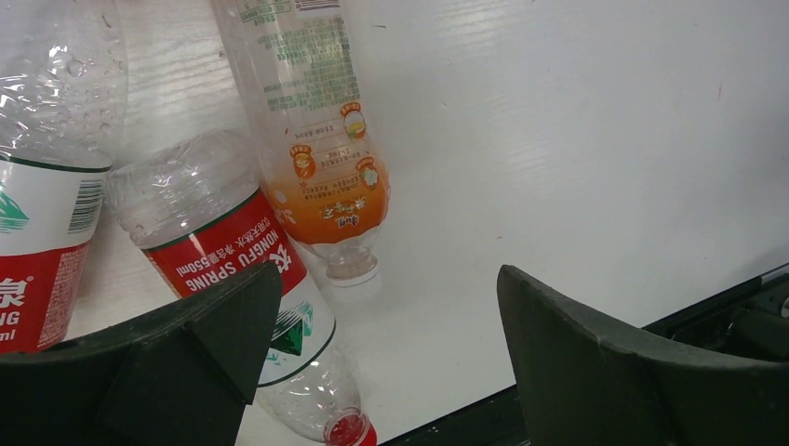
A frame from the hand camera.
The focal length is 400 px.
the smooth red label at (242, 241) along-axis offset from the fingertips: 1.2 inches
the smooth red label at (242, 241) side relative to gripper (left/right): left
